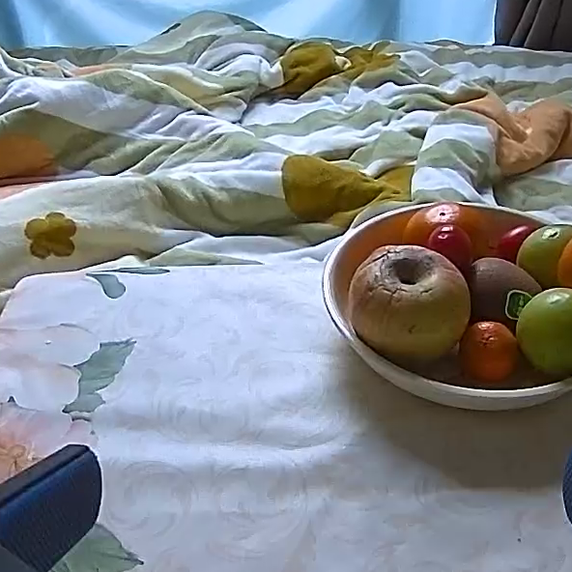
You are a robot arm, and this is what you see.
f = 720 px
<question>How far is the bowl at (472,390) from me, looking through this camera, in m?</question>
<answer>approximately 0.381m</answer>
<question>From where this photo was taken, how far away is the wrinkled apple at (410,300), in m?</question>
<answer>approximately 0.396m</answer>
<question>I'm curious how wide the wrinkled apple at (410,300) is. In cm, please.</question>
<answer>approximately 7.4cm</answer>
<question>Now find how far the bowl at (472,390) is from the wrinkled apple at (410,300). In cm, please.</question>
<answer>approximately 6.0cm</answer>
